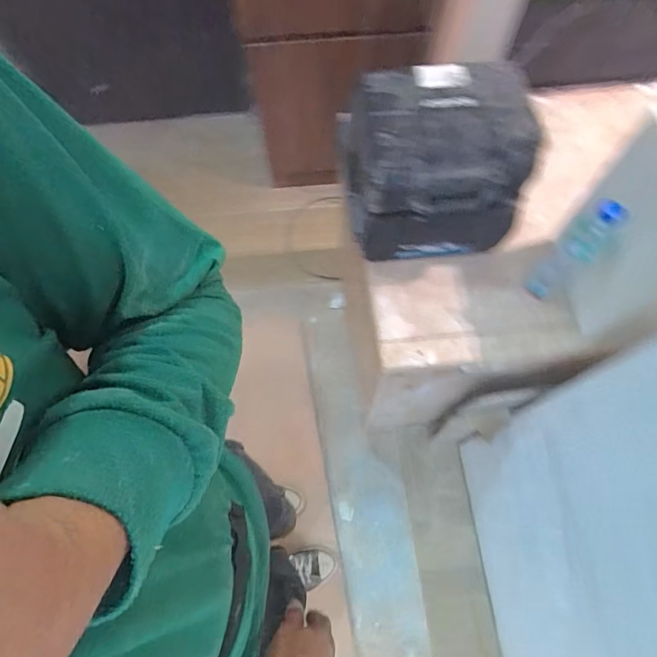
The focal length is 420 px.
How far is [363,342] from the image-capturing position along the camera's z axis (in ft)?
5.122

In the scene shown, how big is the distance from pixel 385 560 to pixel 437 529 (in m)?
0.197

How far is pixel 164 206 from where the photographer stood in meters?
0.273

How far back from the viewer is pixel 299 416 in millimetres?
1472

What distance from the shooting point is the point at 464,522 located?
134.1cm

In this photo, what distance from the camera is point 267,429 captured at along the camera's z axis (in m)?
1.449

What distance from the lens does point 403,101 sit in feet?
2.171

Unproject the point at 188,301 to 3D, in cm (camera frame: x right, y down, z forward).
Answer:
(-9.0, -1.7, 27.1)

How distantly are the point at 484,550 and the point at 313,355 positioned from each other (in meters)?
0.814

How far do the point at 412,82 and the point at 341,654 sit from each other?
1.427m

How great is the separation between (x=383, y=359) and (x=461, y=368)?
14.7 cm

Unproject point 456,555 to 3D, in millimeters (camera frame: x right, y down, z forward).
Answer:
(402, 712, 1322)

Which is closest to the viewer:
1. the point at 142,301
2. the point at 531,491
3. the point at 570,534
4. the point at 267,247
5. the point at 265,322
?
the point at 142,301

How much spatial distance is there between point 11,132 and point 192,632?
308mm

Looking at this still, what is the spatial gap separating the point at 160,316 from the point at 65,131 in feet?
0.346

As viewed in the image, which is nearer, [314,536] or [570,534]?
[570,534]

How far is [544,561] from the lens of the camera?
0.920 m

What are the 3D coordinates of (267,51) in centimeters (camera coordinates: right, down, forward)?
(-22.6, -101.9, 155.1)

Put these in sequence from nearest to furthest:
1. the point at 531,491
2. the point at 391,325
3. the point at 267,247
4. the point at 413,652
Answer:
the point at 391,325
the point at 531,491
the point at 413,652
the point at 267,247

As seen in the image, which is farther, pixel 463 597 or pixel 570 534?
pixel 463 597

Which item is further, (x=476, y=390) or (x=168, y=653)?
(x=476, y=390)

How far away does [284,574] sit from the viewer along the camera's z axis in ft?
2.804

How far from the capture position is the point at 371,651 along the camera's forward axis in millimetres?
1226
